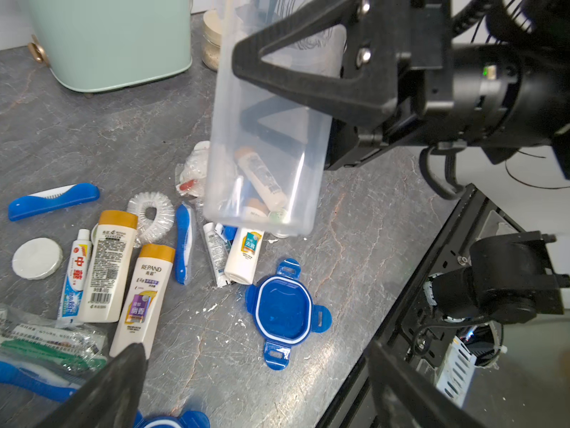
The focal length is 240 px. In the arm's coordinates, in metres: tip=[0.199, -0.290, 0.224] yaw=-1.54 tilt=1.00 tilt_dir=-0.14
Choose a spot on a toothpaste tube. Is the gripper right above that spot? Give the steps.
Toothpaste tube: pixel (82, 248)
Going straight down, the gripper lands at: (207, 355)
Offset right in the image: about -0.158 m
Offset up in the image: about 0.105 m
Image right, in the arm's axes = (cos(yaw), sin(yaw)) = (cos(-1.54), sin(-1.54)) = (0.031, -1.000)
Image up, in the arm's axes = (-sin(yaw), cos(yaw)) = (1.000, 0.031)
Move = offset right * image right + offset up * image up = -0.158 * (0.031, -1.000) + 0.105 * (1.000, 0.031) = (0.100, 0.161) m
Target = tip + move = (0.199, -0.290) + (0.100, 0.161) = (0.299, -0.129) m
Distance to move = sqrt(0.100^2 + 0.161^2) = 0.190 m
Lined up (within 0.02 m)? 0.190 >= 0.02, so no
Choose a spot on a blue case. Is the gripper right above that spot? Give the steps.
Blue case: pixel (30, 205)
Going straight down, the gripper lands at: (207, 355)
Offset right in the image: about -0.234 m
Offset up in the image: about 0.154 m
Image right, in the arm's axes = (cos(yaw), sin(yaw)) = (cos(-1.54), sin(-1.54)) = (0.031, -1.000)
Image up, in the arm's axes = (-sin(yaw), cos(yaw)) = (1.000, 0.031)
Move = offset right * image right + offset up * image up = -0.234 * (0.031, -1.000) + 0.154 * (1.000, 0.031) = (0.147, 0.239) m
Target = tip + move = (0.199, -0.290) + (0.147, 0.239) = (0.346, -0.051) m
Distance to move = sqrt(0.147^2 + 0.239^2) = 0.281 m
Lined up (within 0.02 m)? 0.281 >= 0.02, so no
